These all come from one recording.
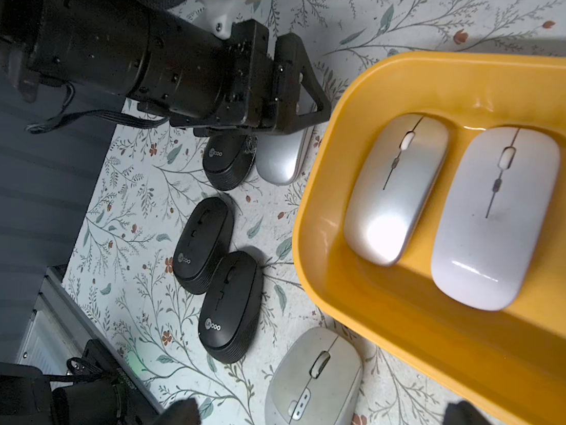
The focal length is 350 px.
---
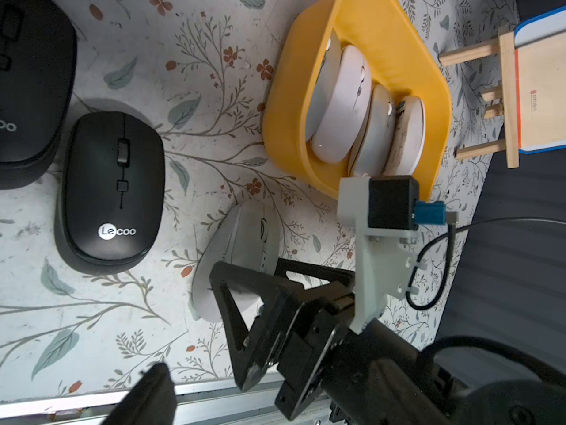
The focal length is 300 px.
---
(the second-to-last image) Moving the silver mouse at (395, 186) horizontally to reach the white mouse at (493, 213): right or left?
Right
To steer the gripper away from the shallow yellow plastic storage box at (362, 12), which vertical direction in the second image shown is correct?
Down
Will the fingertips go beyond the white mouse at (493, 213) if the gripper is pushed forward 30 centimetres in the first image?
Yes
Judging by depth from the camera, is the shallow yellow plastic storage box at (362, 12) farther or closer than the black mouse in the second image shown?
Farther
